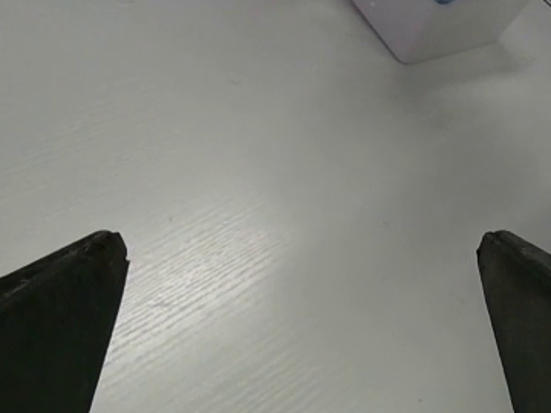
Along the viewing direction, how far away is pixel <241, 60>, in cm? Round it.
47cm.
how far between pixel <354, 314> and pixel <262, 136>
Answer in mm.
142mm.
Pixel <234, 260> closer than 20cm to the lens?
No.
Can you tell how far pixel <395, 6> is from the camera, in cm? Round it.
50cm.
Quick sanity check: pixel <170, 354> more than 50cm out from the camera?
No.
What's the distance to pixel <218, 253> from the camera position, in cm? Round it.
37cm.
